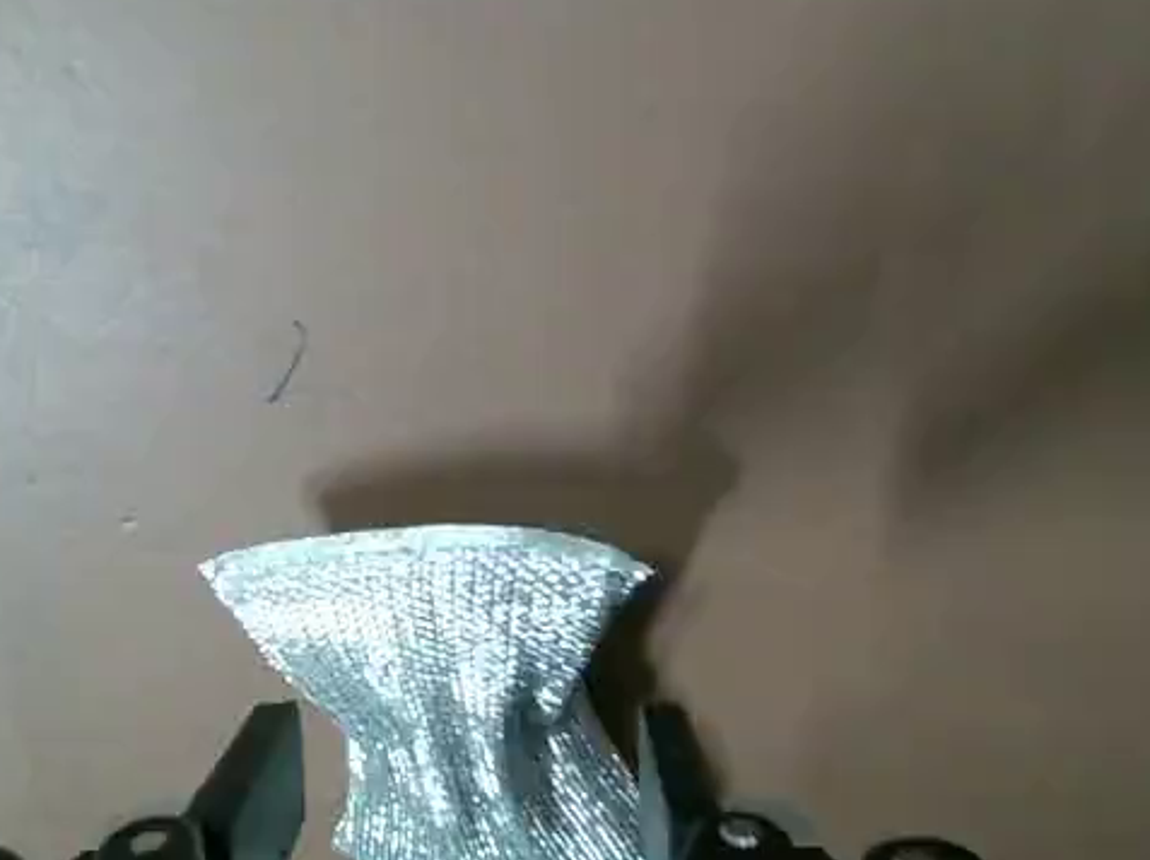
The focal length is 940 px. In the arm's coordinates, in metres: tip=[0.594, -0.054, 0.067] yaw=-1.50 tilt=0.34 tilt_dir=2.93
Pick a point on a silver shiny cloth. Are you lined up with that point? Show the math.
Silver shiny cloth: at (444, 637)
Going straight down, the gripper lands at: (502, 604)
Gap right in the image: about -0.013 m
Gap up in the image: about -0.008 m
Image right, in the arm's axes = (cos(yaw), sin(yaw)) = (cos(-1.50), sin(-1.50)) = (0.071, -0.997)
Image up, in the arm's axes = (-sin(yaw), cos(yaw)) = (0.997, 0.071)
Move = gap right * image right + gap up * image up = -0.013 * (0.071, -0.997) + (-0.008) * (0.997, 0.071) = (-0.009, 0.012) m
Goal = tip + move = (0.594, -0.054) + (-0.009, 0.012) = (0.585, -0.042) m
Length of the move = sqrt((-0.009)^2 + 0.012^2) = 0.015 m
Lined up (within 0.02 m)? 0.015 < 0.02, so yes
